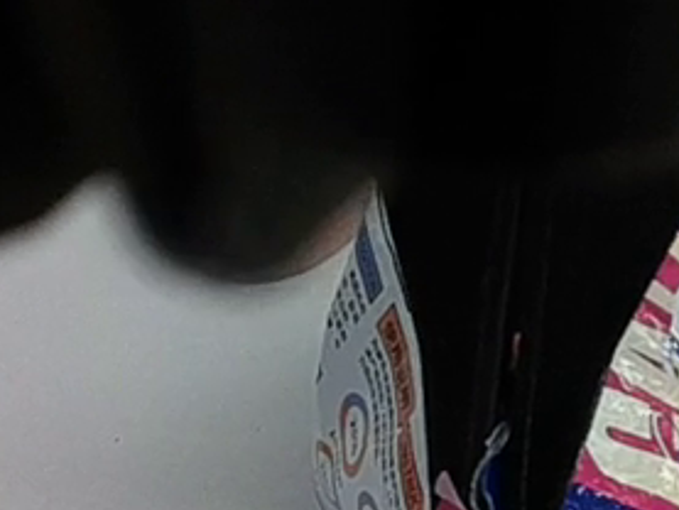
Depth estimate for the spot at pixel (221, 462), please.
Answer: roughly 18.3 inches
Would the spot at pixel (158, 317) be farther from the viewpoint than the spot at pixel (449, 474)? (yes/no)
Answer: yes
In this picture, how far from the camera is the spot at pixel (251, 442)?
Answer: roughly 18.3 inches
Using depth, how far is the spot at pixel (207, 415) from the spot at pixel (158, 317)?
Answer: roughly 3.4 inches
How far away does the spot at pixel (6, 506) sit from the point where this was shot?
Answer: roughly 20.2 inches
